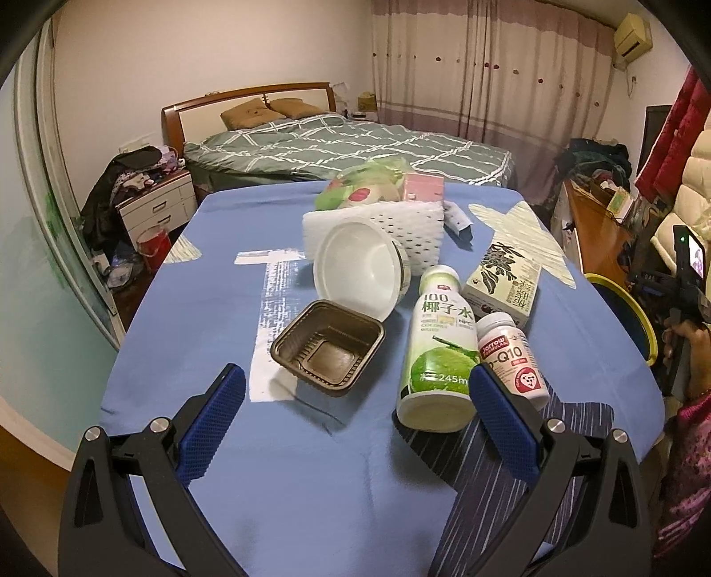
> what is distance of the white supplement bottle at pixel (511, 355) to the camera
6.5 inches
> what is distance of pixel (458, 114) to the camera
95.0 inches
> what is distance of the pink box at pixel (422, 187) to the camera
11.9 inches
> what is distance of the blue tablecloth at pixel (289, 466) to the camera
6.0 inches
> what is distance of pixel (540, 180) to the camera
87.3 inches
> what is distance of the tipped white bowl at pixel (360, 271) to the camera
9.1 inches
> Nearer to camera: the green bag at pixel (365, 187), or pixel (537, 415)?
Pixel (537, 415)
